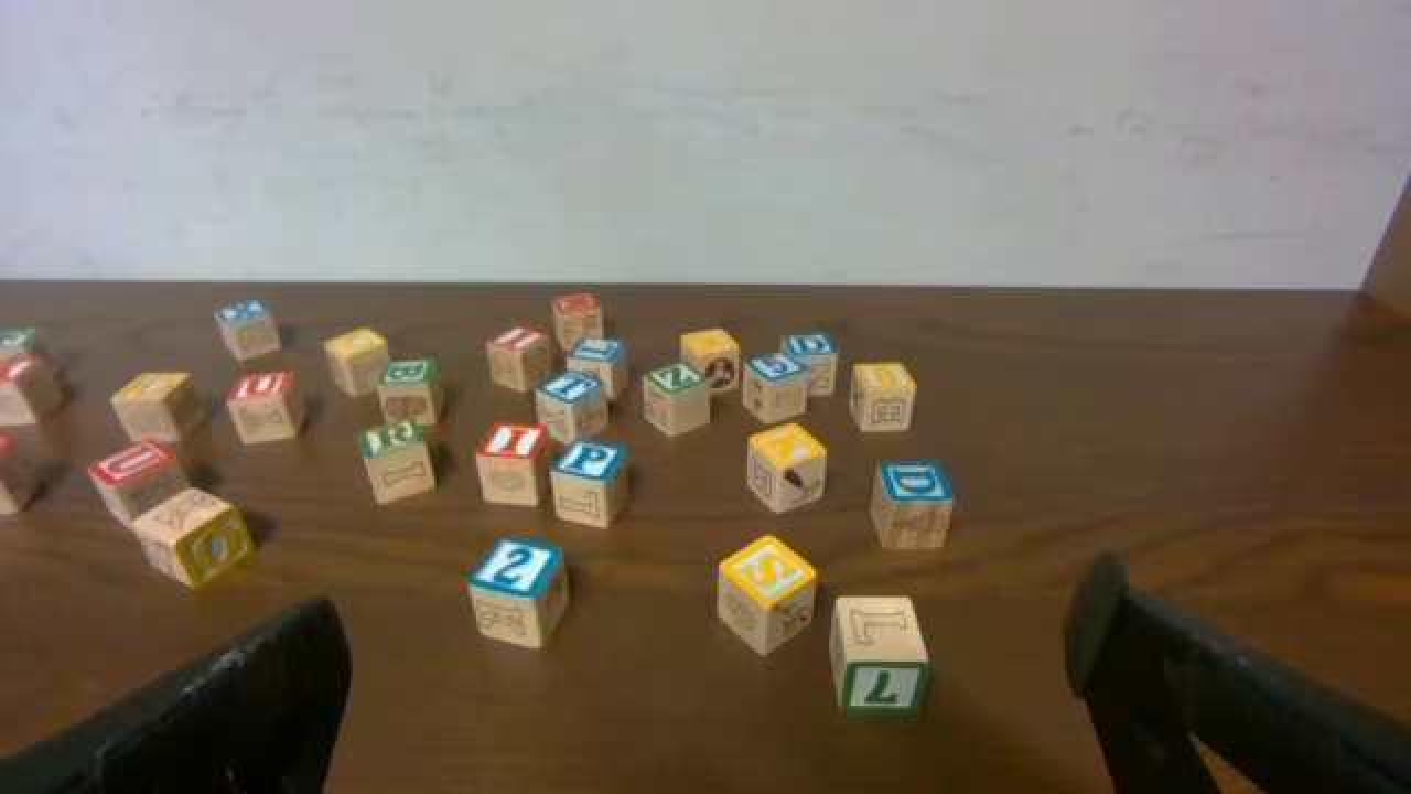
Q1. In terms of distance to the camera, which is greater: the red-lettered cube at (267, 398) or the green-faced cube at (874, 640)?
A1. The red-lettered cube is further.

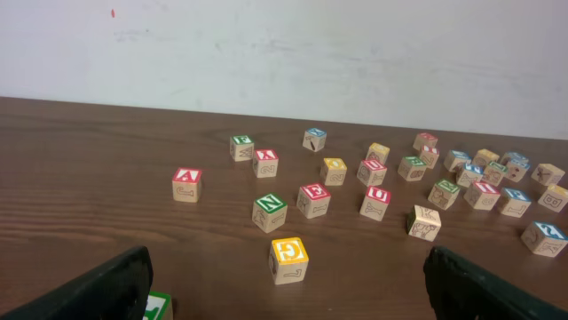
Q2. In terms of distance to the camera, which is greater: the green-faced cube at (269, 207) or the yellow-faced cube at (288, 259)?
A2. The green-faced cube is further.

